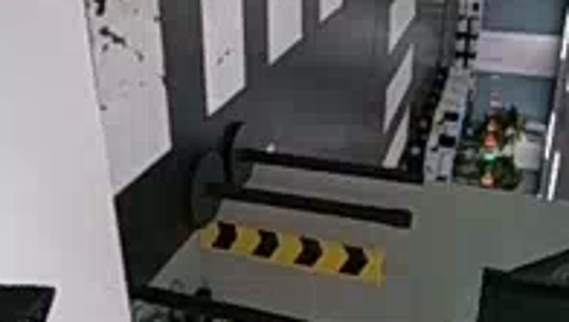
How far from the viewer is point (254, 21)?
9.928 feet

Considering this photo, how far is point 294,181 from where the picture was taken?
10.898 ft

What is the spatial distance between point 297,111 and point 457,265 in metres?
1.66

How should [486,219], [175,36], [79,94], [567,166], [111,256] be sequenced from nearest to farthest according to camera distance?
[79,94], [111,256], [175,36], [486,219], [567,166]

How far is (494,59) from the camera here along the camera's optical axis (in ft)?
48.61

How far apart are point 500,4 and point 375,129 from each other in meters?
9.15

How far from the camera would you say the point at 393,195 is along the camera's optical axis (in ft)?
10.45

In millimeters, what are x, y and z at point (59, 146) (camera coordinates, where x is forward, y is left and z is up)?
(599, 215, 15)

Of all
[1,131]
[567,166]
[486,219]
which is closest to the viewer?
[1,131]

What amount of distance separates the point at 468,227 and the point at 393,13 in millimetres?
4459

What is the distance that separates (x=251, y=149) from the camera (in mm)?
3081

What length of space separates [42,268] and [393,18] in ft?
21.81

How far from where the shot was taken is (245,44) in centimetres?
296.3

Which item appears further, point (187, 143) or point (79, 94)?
point (187, 143)

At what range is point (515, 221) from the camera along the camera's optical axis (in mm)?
2874

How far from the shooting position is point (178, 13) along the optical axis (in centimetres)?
231.0

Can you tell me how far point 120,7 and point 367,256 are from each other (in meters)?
1.36

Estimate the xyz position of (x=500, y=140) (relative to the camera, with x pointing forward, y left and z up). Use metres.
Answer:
(11.250, -3.855, 0.377)

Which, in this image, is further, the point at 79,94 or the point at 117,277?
the point at 117,277

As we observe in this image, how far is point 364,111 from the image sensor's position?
6.03 metres

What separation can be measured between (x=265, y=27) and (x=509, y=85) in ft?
42.14

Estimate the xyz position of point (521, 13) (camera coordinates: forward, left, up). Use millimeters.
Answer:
(14241, -5421, 3413)

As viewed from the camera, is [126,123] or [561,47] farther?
[561,47]
